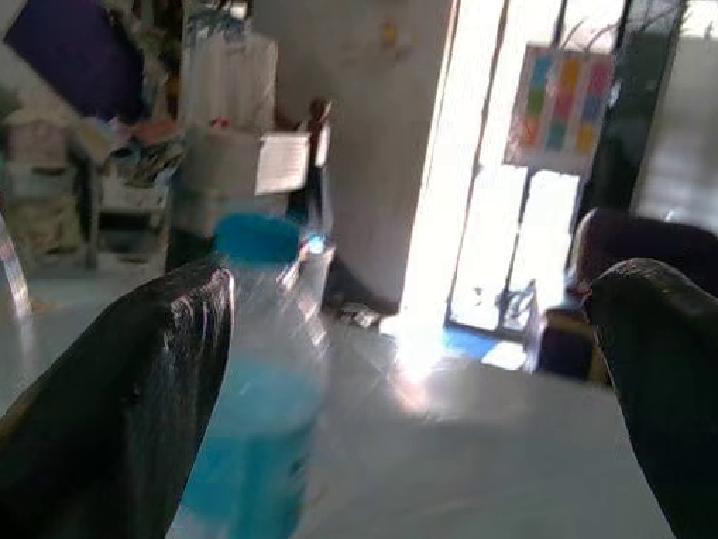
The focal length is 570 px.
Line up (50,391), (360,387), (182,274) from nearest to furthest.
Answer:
1. (50,391)
2. (182,274)
3. (360,387)

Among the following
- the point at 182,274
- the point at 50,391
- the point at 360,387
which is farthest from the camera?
the point at 360,387

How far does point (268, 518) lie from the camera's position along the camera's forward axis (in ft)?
0.689

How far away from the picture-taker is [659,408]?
0.265 ft

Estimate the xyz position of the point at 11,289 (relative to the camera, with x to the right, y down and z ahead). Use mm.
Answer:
(-132, 8, 218)

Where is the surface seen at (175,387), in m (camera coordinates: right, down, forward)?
(-0.024, 0.015, 0.075)

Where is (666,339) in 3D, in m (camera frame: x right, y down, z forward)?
(0.043, 0.010, 0.079)

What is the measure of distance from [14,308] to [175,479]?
0.178 meters

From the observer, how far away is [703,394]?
7.1cm

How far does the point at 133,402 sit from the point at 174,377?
0.011 m

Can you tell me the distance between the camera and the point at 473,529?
385mm

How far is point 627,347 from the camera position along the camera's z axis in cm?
8.9

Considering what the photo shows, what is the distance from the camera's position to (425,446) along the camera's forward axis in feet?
1.580

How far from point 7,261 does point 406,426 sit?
371 mm

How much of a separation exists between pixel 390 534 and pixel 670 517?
0.319 metres

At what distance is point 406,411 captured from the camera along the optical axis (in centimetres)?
53.9

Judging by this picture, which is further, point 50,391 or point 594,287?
point 594,287

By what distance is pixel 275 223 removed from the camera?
0.703 feet

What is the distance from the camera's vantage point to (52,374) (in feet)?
0.213

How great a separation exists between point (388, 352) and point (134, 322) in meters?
0.614

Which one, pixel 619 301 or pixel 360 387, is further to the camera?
pixel 360 387

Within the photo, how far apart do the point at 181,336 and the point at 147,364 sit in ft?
0.034

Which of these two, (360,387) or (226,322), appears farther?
(360,387)
